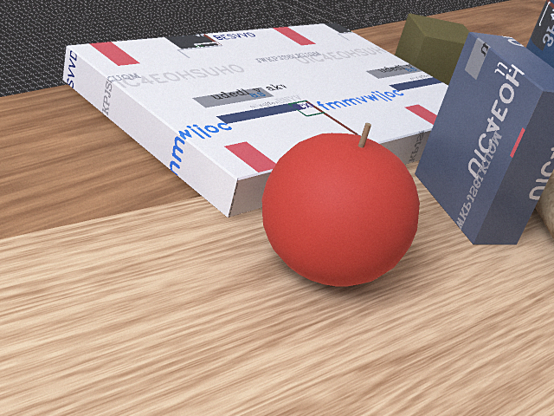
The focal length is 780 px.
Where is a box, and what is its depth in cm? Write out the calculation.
Position in the image: (492, 139)
Opposite edges: (461, 230), (530, 51)
Apparent span = sqrt((530 - 461)^2 + (230 - 51)^2) = 192 px
Real span ≈ 9.6 cm
Depth = focal length * real span / apparent span = 780 * 9.6 / 192 = 39.0 cm
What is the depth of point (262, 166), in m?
0.365
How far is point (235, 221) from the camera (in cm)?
36.1
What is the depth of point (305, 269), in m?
0.316
